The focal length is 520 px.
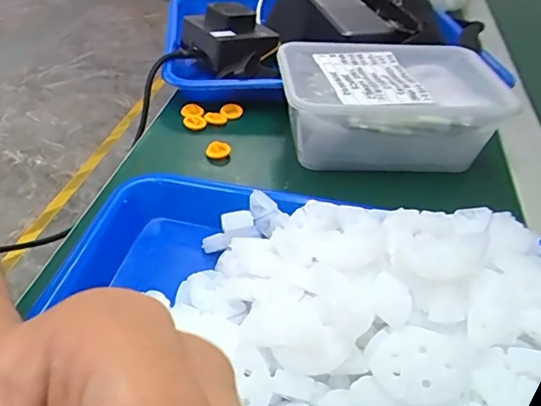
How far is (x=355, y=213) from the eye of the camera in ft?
0.922

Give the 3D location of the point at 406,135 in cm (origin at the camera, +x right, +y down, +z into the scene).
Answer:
(10.0, -5.0, 38.9)

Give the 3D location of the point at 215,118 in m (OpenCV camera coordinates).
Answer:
(-0.048, -0.074, 0.456)

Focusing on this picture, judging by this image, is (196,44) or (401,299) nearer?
(401,299)

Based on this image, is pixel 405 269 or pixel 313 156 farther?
pixel 313 156

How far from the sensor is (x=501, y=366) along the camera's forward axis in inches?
8.63

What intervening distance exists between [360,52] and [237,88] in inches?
4.31

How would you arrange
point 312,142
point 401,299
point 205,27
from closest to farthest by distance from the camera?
point 401,299 → point 312,142 → point 205,27

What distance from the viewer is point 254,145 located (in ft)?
1.444

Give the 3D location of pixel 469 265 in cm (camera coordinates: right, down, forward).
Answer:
(8.8, 2.8, 23.6)

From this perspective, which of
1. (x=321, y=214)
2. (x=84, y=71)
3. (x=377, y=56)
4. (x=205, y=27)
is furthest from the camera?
(x=84, y=71)

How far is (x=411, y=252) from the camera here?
9.83 inches

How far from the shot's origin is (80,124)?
5.438ft

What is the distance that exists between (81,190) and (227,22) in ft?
3.414

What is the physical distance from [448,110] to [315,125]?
0.304 feet

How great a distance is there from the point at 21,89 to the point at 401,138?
5.711 feet

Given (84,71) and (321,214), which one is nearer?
(321,214)

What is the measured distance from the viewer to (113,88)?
1884mm

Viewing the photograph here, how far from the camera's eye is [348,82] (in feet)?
1.324

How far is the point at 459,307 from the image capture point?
9.29 inches

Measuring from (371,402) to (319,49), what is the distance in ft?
1.027

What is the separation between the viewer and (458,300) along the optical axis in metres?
0.236

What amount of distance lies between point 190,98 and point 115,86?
5.111 ft
